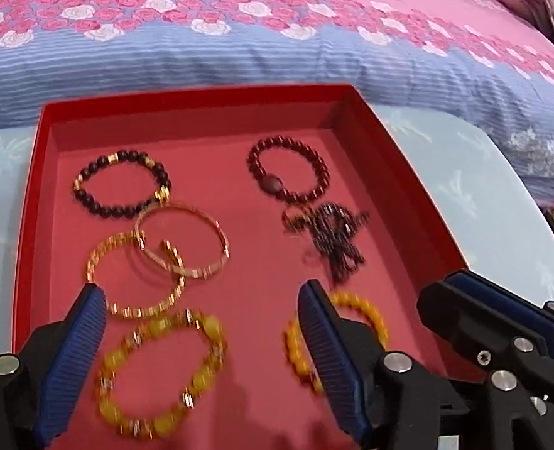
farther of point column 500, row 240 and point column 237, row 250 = point column 500, row 240
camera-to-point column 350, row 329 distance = 3.8 inches
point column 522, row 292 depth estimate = 10.8 inches
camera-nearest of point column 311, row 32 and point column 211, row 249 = point column 211, row 249
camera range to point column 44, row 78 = 11.1 inches
